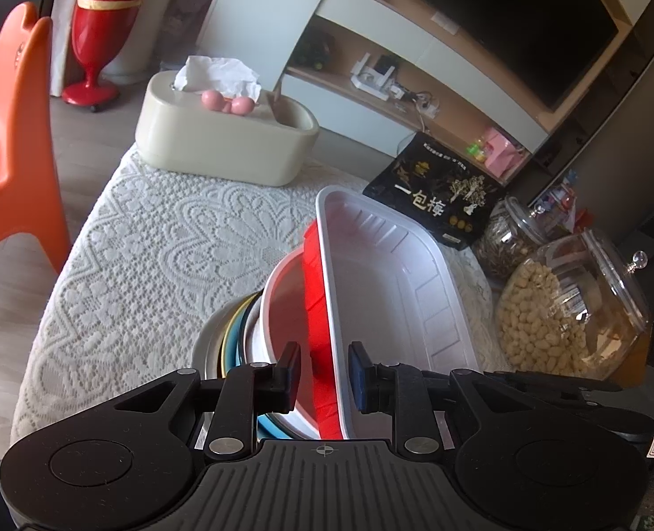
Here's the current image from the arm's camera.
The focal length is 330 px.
what depth is the surface at (502, 158) at
Report lengths in meters. A rough figure will do. Number only.
2.0
what depth is the surface at (289, 82) at
Report lengths in meters. A rough figure will do. Number only.
1.5
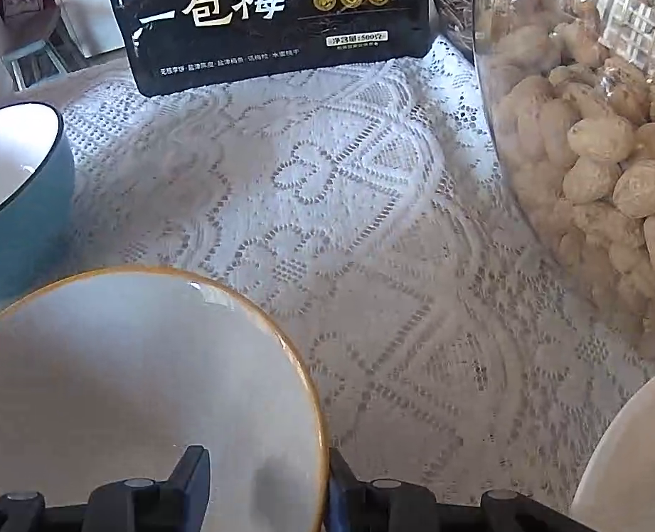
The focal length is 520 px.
what depth is the surface at (216, 214) at
Report lengths in meters. A rough figure will do. Number only.
0.3
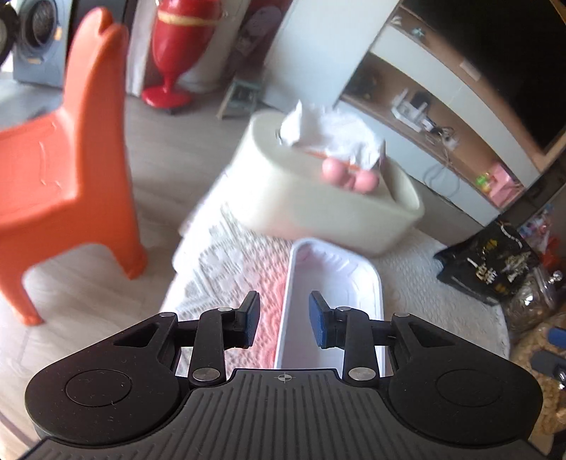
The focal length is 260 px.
what depth is the surface at (339, 63) at
Report lengths in meters. A rough figure will do. Number only.
1.2
